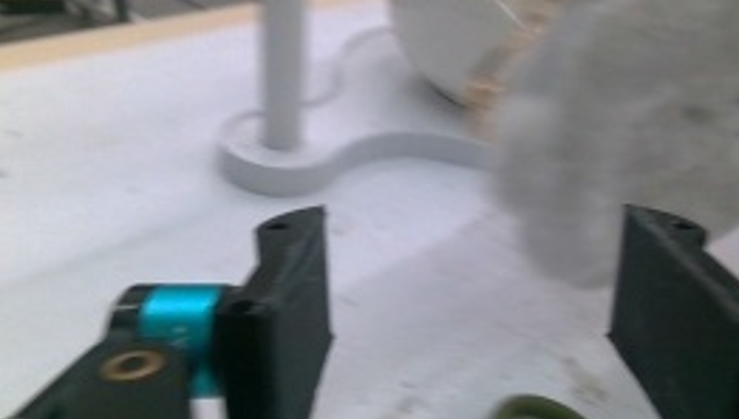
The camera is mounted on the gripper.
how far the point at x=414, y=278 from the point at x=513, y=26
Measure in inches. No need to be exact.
Close to 5 in.
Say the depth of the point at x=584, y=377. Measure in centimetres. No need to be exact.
22 cm, roughly.
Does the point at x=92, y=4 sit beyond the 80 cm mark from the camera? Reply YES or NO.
YES.
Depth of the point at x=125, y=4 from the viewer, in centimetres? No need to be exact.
It's roughly 118 cm from the lens.
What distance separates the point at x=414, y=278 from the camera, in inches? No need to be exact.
Around 10 in.
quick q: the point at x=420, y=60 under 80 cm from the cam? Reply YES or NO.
YES.
